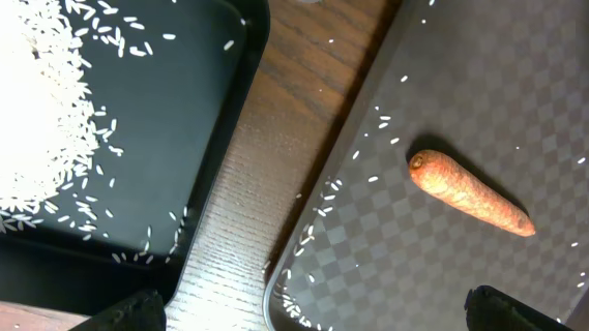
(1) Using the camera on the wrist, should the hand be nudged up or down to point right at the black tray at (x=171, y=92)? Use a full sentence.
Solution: In this camera frame, the fingers aim at the black tray at (x=171, y=92) once they move up.
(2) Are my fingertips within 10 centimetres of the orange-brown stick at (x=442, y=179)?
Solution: No.
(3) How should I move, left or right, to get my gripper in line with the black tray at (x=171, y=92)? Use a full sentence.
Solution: To reach the black tray at (x=171, y=92), the hand has to go left.
